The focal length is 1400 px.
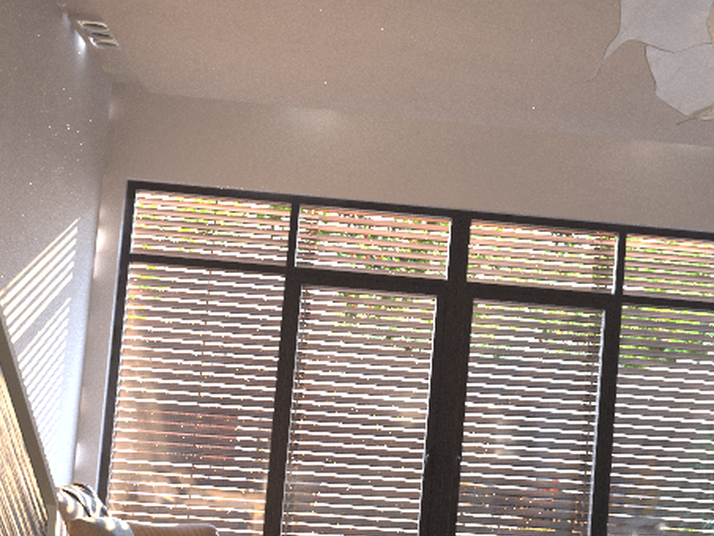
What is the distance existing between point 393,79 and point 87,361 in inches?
113

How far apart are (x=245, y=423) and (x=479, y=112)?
265 cm

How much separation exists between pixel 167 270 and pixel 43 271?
1.67 m

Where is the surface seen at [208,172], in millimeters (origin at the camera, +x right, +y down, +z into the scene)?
(-986, -638, 9640)

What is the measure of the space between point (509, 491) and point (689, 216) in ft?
7.51

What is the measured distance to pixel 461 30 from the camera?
725cm

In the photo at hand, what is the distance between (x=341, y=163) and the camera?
31.6ft

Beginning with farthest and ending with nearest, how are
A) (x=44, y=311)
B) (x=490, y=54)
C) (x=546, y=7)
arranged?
1. (x=44, y=311)
2. (x=490, y=54)
3. (x=546, y=7)

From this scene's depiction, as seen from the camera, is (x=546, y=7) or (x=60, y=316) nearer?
(x=546, y=7)

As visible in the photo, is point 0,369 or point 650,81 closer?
point 0,369

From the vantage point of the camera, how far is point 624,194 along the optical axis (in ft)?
31.5

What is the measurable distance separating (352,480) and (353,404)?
1.70 ft

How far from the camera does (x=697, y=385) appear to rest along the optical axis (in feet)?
31.6

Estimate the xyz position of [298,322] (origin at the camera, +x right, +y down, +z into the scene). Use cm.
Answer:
(-39, 37, 962)

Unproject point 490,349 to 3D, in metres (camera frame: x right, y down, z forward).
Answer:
(0.93, 0.56, 9.67)

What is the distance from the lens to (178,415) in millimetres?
9624

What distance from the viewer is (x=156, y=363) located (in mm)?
9666

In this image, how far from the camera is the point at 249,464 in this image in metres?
9.58

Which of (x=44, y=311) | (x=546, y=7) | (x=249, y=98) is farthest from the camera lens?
(x=249, y=98)

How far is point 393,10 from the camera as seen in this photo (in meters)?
7.03

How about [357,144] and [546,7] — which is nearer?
[546,7]

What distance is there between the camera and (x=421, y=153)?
31.7 feet

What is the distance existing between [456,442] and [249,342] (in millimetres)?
1566
